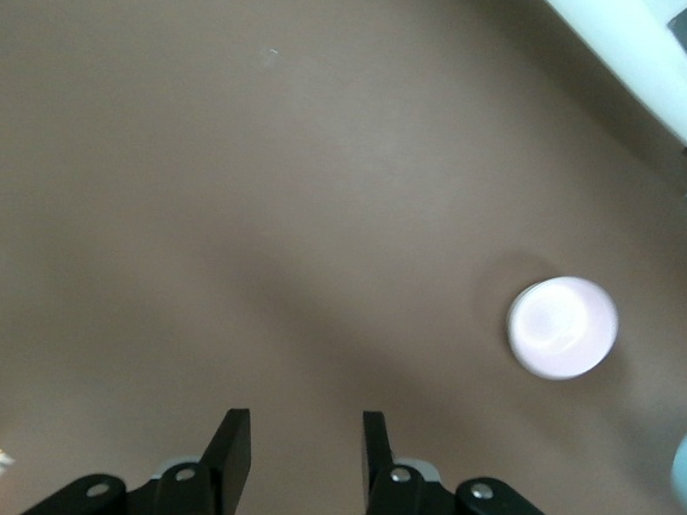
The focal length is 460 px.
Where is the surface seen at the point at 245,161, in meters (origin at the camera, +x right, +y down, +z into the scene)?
(-0.122, -0.119, 0.570)

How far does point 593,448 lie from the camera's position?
23.92 inches

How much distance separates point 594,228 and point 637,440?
0.944ft

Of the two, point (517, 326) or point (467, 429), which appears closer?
point (517, 326)

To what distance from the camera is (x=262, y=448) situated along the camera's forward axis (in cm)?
62.7

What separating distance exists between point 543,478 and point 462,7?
23.88 inches

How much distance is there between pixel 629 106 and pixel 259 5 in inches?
17.68

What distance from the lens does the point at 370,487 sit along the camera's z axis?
122mm

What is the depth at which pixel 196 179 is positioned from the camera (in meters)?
0.576

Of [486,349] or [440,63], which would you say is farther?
[486,349]

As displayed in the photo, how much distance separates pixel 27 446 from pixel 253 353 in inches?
14.52

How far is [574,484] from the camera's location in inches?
24.31

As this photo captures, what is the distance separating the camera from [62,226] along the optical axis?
1.947ft

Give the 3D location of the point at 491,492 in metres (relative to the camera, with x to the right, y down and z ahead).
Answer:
(0.034, 0.054, 0.105)

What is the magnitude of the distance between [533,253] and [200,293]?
42.5 centimetres

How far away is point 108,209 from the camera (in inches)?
23.12

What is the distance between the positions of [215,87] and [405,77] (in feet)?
0.754

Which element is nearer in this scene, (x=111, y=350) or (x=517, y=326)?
(x=517, y=326)

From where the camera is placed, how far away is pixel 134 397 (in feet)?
2.057

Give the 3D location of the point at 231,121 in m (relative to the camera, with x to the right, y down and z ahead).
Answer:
(-0.138, -0.166, 0.563)

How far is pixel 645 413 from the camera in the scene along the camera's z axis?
59.6 cm
